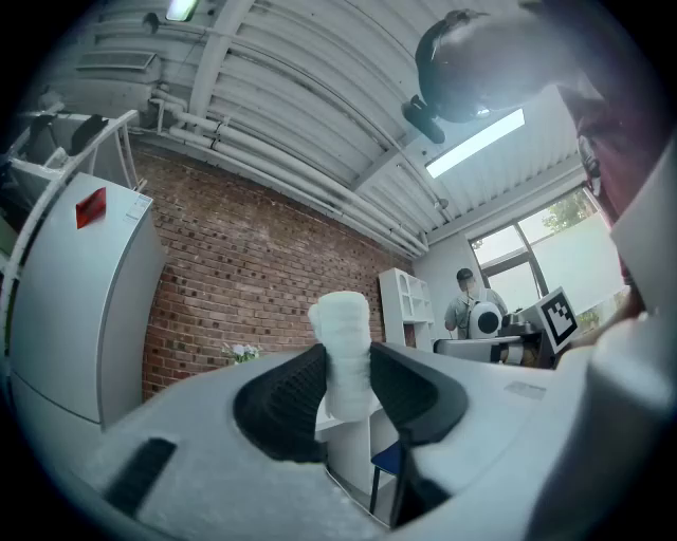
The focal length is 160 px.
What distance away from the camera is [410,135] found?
4.312 feet

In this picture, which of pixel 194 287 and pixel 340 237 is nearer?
pixel 194 287

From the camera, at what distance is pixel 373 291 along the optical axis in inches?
80.76

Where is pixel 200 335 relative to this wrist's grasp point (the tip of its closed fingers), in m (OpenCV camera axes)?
(-0.924, 0.356, 0.677)

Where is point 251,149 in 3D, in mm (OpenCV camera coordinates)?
(-873, -1168, 1178)

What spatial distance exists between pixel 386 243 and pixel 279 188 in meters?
1.847

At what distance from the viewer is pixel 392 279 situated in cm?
195.0

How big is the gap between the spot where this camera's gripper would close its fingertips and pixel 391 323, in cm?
186.8

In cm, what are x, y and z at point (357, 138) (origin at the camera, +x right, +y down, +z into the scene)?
(14.4, -139.7, 138.9)

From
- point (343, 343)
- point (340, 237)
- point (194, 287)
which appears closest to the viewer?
point (343, 343)

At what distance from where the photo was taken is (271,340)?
108.4cm

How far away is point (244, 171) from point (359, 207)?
135.8 centimetres

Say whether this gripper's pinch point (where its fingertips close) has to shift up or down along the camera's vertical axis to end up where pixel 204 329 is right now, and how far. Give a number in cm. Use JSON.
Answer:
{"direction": "down", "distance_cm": 32.0}

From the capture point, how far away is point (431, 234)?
9.370 feet

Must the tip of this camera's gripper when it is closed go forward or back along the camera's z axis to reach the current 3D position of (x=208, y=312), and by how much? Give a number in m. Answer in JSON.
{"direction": "forward", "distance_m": 0.760}

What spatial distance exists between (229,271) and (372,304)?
1575 millimetres

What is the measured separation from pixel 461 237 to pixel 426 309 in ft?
4.860

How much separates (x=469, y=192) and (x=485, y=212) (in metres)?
0.501

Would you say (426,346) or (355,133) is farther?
(426,346)

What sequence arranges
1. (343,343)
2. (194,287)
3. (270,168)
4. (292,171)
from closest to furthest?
(343,343) < (194,287) < (270,168) < (292,171)

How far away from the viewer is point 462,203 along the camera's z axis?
217.5cm

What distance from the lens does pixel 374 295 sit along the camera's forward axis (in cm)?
203.7

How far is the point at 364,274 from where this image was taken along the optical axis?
2.040 m

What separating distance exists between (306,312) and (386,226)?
5.369ft

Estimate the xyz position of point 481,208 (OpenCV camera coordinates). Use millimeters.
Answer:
(2380, -1092, 2137)

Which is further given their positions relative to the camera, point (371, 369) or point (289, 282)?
point (289, 282)

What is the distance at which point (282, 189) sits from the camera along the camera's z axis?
1.563 m
